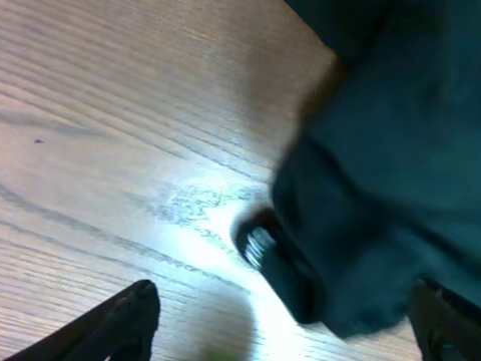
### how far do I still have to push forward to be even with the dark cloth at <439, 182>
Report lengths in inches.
4.6 in

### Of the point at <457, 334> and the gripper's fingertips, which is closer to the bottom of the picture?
The point at <457, 334>

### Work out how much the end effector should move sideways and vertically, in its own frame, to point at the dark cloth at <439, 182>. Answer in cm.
Right: 10.1 cm and down: 2.1 cm

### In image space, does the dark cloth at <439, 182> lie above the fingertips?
Yes

